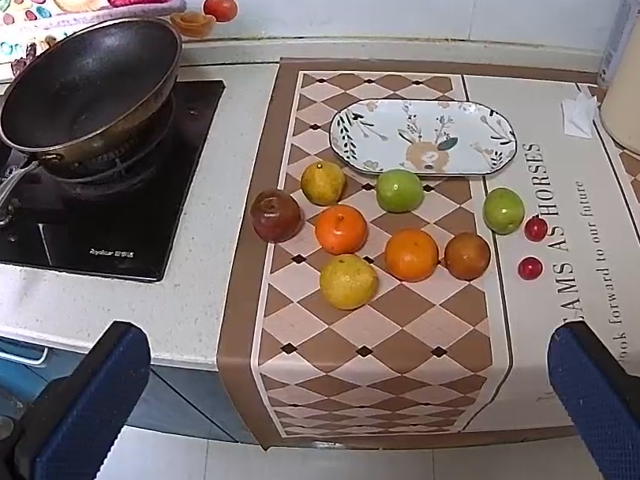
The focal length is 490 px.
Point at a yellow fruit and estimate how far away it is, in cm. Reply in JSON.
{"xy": [346, 282], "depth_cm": 51.9}
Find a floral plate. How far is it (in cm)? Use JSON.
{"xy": [424, 136], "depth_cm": 72.6}
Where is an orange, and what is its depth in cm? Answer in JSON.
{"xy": [342, 229], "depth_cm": 57.5}
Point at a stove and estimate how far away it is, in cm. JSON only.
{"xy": [91, 225], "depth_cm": 62.5}
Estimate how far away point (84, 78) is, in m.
0.72
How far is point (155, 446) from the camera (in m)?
1.10
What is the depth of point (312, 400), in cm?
55.8
